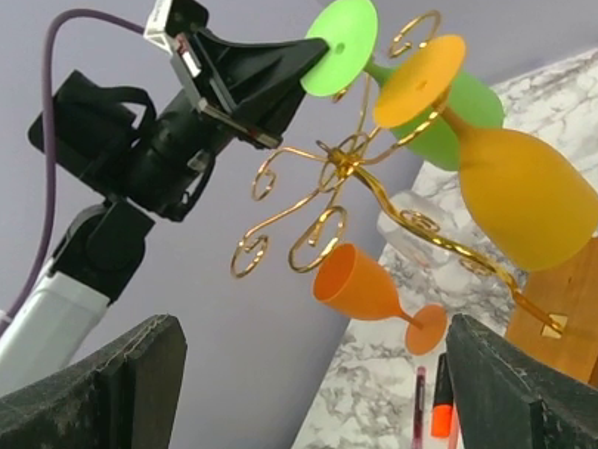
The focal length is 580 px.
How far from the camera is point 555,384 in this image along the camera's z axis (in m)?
0.090

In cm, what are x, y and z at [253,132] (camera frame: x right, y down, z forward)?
(-3.4, -7.0, 45.3)

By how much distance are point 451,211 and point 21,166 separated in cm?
60.3

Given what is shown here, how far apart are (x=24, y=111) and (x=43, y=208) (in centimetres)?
13.0

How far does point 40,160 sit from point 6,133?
2.00 inches

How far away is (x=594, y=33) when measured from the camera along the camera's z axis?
2.570 feet

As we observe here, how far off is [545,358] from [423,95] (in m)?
0.344

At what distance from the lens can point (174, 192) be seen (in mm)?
499

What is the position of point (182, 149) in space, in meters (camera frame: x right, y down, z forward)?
(-0.093, -0.059, 0.474)

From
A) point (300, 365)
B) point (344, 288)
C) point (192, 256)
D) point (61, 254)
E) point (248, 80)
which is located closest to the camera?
point (248, 80)

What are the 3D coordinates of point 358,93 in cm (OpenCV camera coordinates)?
(10.5, -22.9, 102.6)

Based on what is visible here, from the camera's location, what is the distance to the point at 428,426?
671mm

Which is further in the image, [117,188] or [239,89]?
[117,188]

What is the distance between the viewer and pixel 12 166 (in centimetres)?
77.7

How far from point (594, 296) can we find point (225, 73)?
0.411 metres

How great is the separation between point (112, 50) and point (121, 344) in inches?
31.50

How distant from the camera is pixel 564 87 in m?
0.804

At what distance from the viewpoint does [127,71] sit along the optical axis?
0.848 m

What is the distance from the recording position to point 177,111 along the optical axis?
1.542 ft

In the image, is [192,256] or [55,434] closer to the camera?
[55,434]

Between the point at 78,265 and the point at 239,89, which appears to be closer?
the point at 239,89

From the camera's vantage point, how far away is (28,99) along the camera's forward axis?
2.592ft

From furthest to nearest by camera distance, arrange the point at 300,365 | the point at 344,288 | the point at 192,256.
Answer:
the point at 300,365, the point at 192,256, the point at 344,288
